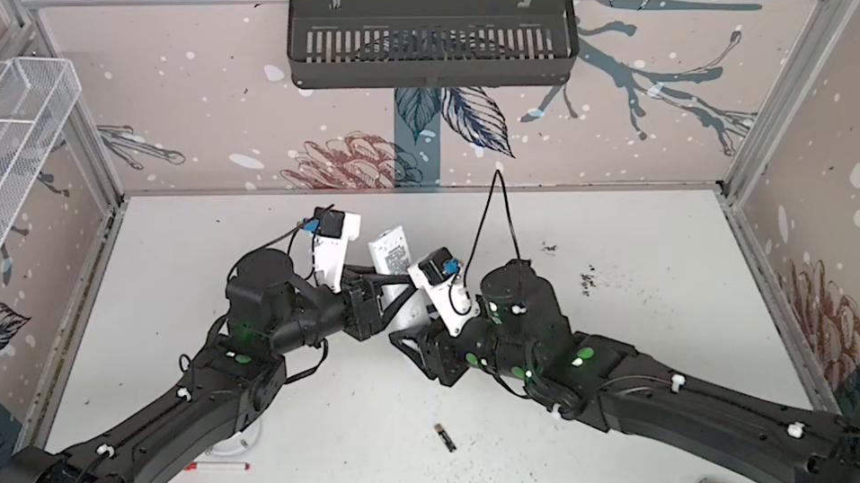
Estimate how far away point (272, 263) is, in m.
0.669
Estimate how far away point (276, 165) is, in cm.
126.6
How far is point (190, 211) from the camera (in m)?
1.245
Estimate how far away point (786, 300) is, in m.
1.123
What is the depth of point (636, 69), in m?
1.108
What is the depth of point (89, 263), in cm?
122.5
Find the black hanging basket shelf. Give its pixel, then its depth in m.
(339, 36), 0.978 m
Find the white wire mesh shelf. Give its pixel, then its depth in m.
(3, 147), 0.888 m
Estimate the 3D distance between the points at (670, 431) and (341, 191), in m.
0.861
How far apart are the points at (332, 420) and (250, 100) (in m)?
0.571
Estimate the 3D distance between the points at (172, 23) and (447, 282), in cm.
66.4
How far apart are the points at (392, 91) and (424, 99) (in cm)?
6.2
